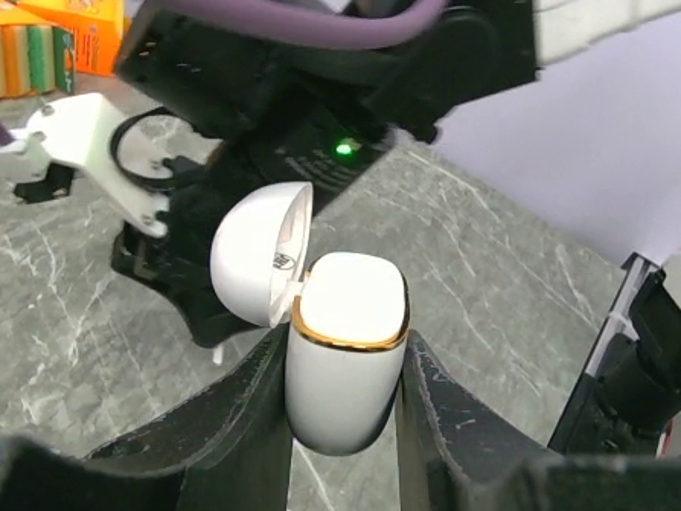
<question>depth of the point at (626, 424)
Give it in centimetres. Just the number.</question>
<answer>49.5</answer>
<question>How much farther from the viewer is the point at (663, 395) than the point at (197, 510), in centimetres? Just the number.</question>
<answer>40.2</answer>
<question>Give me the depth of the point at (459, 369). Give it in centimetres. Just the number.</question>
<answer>50.9</answer>
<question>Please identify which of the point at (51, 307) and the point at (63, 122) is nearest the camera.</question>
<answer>point at (63, 122)</answer>
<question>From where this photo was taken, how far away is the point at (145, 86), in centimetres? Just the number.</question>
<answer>23.6</answer>
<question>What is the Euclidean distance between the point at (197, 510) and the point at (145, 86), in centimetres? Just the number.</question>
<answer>20.6</answer>
